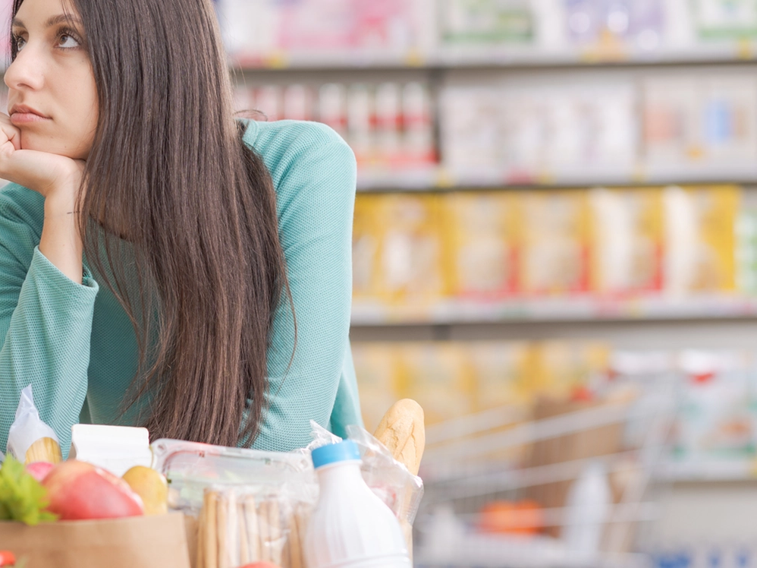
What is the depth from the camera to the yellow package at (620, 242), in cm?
644.3
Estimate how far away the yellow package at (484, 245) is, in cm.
651.6
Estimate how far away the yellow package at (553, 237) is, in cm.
647.2
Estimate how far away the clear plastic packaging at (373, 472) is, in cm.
208.8
